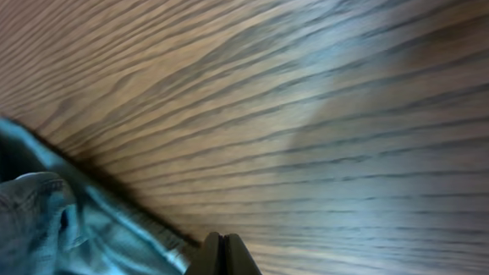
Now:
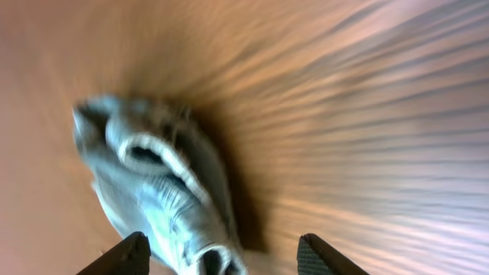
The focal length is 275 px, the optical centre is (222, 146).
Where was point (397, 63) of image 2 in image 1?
[152, 119]
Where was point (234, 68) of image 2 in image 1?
[58, 119]
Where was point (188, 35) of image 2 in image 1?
[17, 89]
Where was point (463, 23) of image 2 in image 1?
[174, 93]
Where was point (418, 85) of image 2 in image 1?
[168, 136]
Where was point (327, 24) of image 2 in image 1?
[105, 88]
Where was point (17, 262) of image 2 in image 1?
out of view
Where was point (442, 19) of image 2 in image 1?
[164, 89]
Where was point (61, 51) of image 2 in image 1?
out of view
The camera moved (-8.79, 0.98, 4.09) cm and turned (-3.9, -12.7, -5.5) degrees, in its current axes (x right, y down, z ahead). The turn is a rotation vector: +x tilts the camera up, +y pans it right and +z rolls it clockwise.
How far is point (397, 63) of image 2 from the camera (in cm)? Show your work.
Same point in image 1: (152, 119)
Lens distortion: small
With the camera's turn undone = (152, 119) rotated by (3.9, 12.7, 5.5) degrees = (218, 97)
Shift in x = 218 - 397 = -179 px
Pixels from centre = 218 - 222 = -4 px
Depth = (focal length * move right - pixels from centre * move ahead) / shift = (275 * (-8.79) - (-4) * 4.09) / (-179) = (-2417.25 - (-16.36)) / (-179) = -2400.89 / (-179) = 13.4 cm
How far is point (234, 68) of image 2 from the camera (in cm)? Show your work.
Same point in image 1: (58, 119)
Lens distortion: small
With the camera's turn undone = (58, 119) rotated by (3.9, 12.7, 5.5) degrees = (135, 92)
Shift in x = 135 - 234 = -99 px
Pixels from centre = 135 - 222 = -87 px
Depth = (focal length * move right - pixels from centre * move ahead) / shift = (275 * (-8.79) - (-87) * 4.09) / (-99) = (-2417.25 - (-355.83)) / (-99) = -2061.42 / (-99) = 20.8 cm
